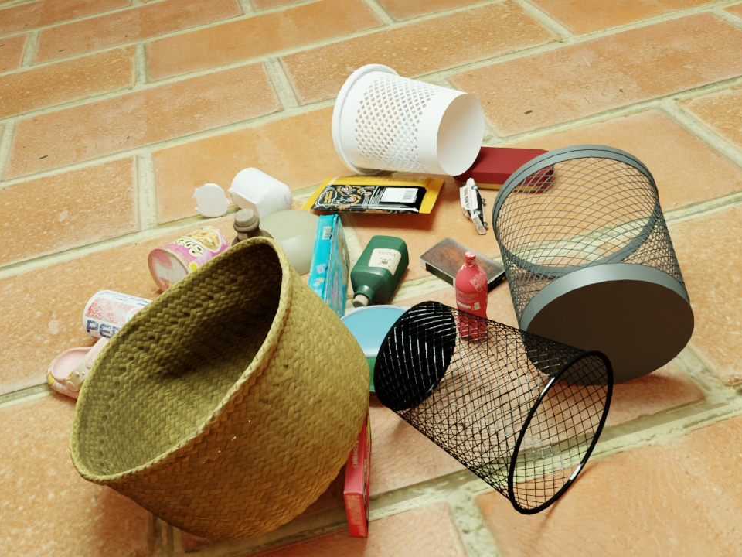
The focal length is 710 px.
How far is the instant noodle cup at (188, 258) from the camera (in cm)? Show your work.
Edges: (151, 275), (219, 230)
Real span parallel to the image plane: about 13.2 cm
Span in pixels = sqrt((219 - 151)^2 + (275 - 230)^2) = 82 px
Depth = focal length * real span / span in pixels = 710 * 13.2 / 82 = 114.3 cm
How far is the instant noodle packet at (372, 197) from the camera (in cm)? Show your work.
Edges: (309, 197), (438, 196)
Real span parallel to the image plane: about 22.4 cm
Span in pixels = sqrt((438 - 309)^2 + (197 - 196)^2) = 129 px
Depth = focal length * real span / span in pixels = 710 * 22.4 / 129 = 123.3 cm
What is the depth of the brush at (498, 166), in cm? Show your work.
Edges: (456, 176), (553, 180)
Real span parallel to the image plane: about 17.0 cm
Span in pixels = sqrt((553 - 456)^2 + (180 - 176)^2) = 97 px
Depth = focal length * real span / span in pixels = 710 * 17.0 / 97 = 124.4 cm
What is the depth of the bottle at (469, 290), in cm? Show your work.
Edges: (469, 250), (474, 340)
Real span parallel to the image plane: about 11.8 cm
Span in pixels = sqrt((474 - 469)^2 + (340 - 250)^2) = 90 px
Depth = focal length * real span / span in pixels = 710 * 11.8 / 90 = 93.1 cm
